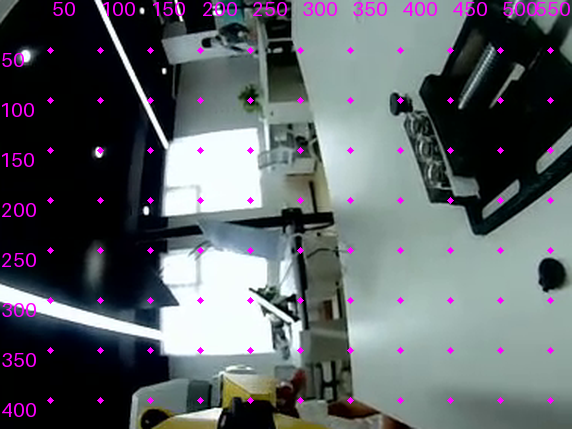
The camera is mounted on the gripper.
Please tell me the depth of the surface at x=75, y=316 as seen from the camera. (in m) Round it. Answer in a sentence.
Along the camera's viewing axis, the surface at x=75, y=316 is 1.6 m out.
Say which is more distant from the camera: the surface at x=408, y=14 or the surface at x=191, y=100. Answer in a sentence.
Seen from the camera, of the surface at x=408, y=14 and the surface at x=191, y=100 the further one is the surface at x=191, y=100.
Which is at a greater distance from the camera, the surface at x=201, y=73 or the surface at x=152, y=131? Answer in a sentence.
Of the two, the surface at x=201, y=73 and the surface at x=152, y=131, the farther is the surface at x=201, y=73.
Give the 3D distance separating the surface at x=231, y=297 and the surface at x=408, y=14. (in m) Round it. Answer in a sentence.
A straight line from the surface at x=231, y=297 to the surface at x=408, y=14 would be 4.2 m long.
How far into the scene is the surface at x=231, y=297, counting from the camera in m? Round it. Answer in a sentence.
In this image, the depth of the surface at x=231, y=297 is roughly 4.1 m.
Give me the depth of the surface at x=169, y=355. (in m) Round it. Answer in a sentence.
The surface at x=169, y=355 sits 3.9 m from the camera.
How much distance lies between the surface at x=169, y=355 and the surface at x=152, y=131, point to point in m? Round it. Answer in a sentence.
The Euclidean distance from the surface at x=169, y=355 to the surface at x=152, y=131 measures 3.2 m.
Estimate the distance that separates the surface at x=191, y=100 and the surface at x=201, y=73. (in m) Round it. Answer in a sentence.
From the surface at x=191, y=100 to the surface at x=201, y=73 it is 0.6 m.
